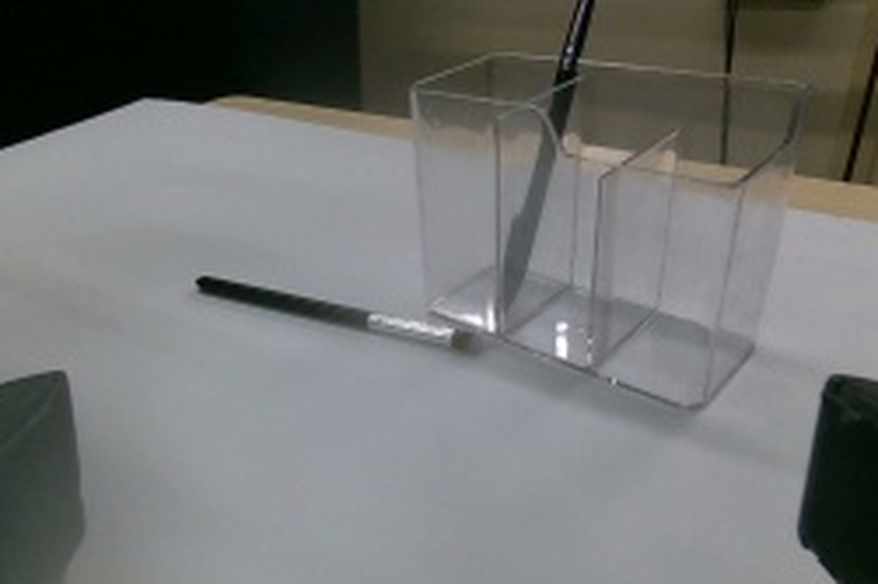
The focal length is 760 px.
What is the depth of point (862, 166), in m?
1.343
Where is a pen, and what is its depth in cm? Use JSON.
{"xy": [281, 302], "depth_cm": 35.4}
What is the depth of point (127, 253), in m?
0.428
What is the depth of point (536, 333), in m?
0.300
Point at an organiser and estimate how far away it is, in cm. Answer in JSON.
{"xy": [652, 183], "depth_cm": 23.6}
